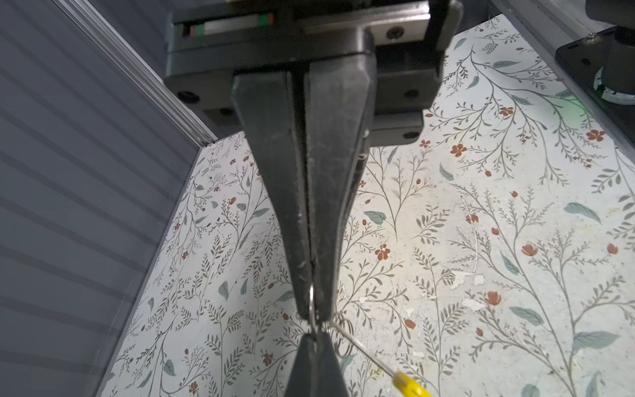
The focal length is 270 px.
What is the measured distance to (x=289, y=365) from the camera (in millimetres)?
309

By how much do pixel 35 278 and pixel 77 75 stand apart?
362mm

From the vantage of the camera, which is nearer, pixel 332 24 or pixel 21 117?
pixel 332 24

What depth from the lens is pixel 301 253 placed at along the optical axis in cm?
8.9

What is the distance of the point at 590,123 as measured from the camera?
0.986 ft

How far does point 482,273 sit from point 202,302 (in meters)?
0.38

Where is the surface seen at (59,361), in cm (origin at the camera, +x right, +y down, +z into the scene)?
(-40.0, 23.6, 41.7)

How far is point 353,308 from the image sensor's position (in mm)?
310

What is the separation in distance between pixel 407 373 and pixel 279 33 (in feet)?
0.92

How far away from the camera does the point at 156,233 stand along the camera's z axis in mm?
605

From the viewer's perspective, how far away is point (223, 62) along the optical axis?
0.283 feet

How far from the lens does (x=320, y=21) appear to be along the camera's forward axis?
0.09 meters

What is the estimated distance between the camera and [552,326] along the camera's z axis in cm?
22.8

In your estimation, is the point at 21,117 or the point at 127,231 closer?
the point at 21,117

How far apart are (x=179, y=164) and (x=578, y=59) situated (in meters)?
0.78

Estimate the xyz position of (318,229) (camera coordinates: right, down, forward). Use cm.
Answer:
(0.0, 0.9, 8.8)

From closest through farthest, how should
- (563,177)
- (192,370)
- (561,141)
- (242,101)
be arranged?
(242,101) < (563,177) < (561,141) < (192,370)
